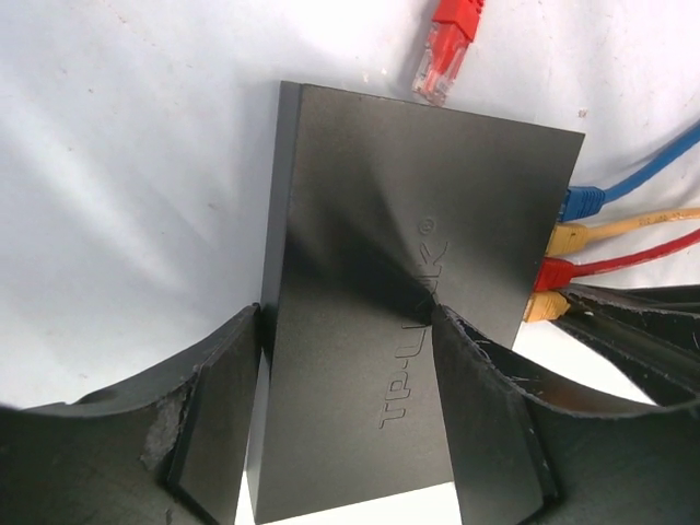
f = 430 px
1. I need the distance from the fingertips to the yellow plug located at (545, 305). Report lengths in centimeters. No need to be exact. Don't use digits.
nine centimetres
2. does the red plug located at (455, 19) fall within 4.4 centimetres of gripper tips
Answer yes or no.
no
